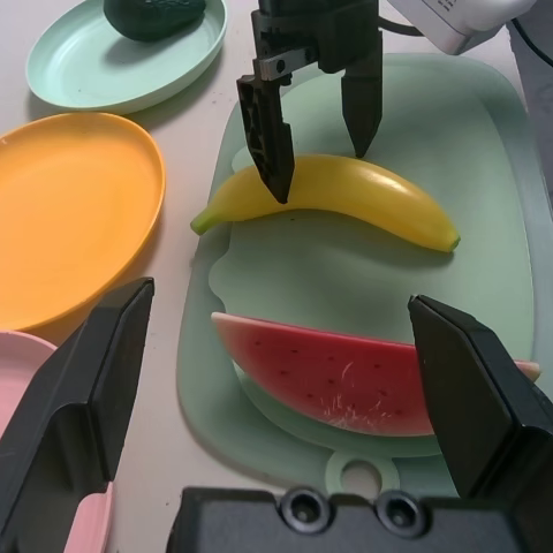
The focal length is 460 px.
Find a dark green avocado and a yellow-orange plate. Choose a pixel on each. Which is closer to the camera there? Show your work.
Dark green avocado: pixel (141, 20), depth ≈ 42.0 cm
Yellow-orange plate: pixel (35, 225), depth ≈ 34.8 cm
Depths: 34.8 < 42.0
Closer to the camera: yellow-orange plate
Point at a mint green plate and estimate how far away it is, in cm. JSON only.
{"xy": [84, 66], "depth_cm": 45.1}
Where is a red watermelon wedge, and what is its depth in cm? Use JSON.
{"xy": [353, 383], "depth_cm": 17.8}
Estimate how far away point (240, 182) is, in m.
0.285
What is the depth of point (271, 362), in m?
0.187
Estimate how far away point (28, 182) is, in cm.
37.6
